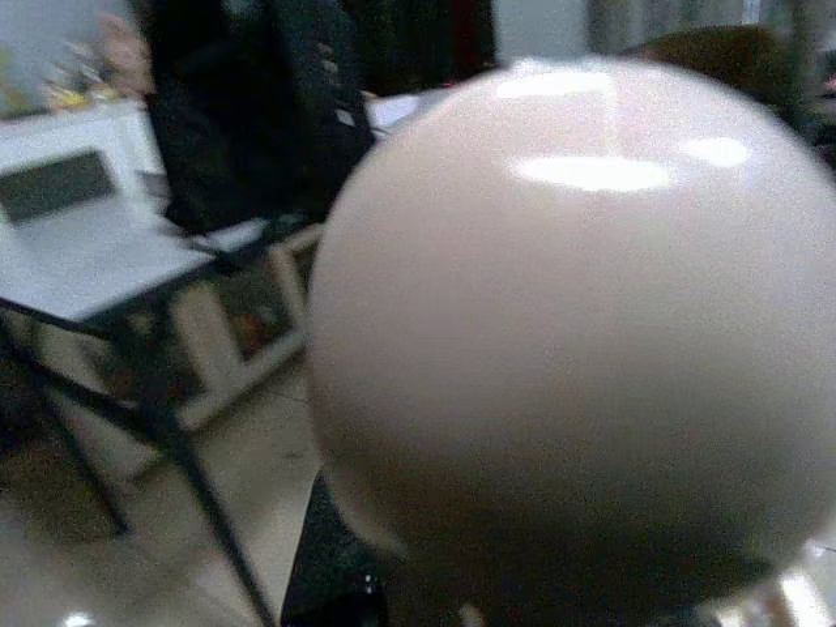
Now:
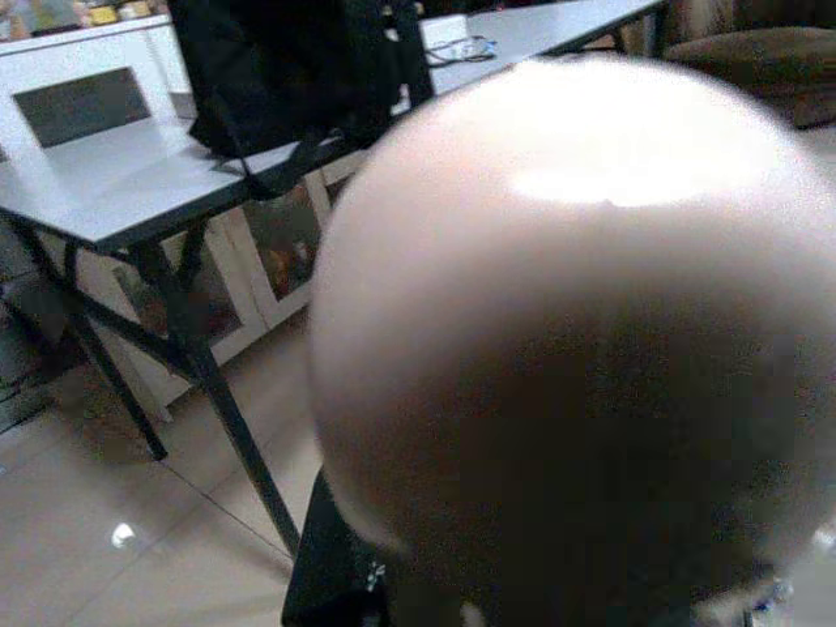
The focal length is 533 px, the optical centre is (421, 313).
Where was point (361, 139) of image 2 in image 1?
[319, 212]
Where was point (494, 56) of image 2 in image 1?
hidden
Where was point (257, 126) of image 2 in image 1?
[224, 204]
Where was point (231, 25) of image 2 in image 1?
[200, 116]
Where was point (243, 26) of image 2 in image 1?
[211, 117]
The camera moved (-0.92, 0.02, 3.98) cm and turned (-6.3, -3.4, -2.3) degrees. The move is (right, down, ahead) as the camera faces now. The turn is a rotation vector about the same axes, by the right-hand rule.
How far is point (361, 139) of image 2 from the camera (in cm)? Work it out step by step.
In image 1: (319, 212)
Lens distortion: small
With the camera's turn undone = (319, 212) rotated by (6.3, 3.4, 2.3) degrees = (354, 148)
Parallax in y = 148 - 139 = 9 px, too small to triangulate
Depth by eye ≈ 60.1 cm
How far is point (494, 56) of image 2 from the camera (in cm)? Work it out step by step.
In image 1: hidden, so can't triangulate
Depth by eye ≈ 87.8 cm
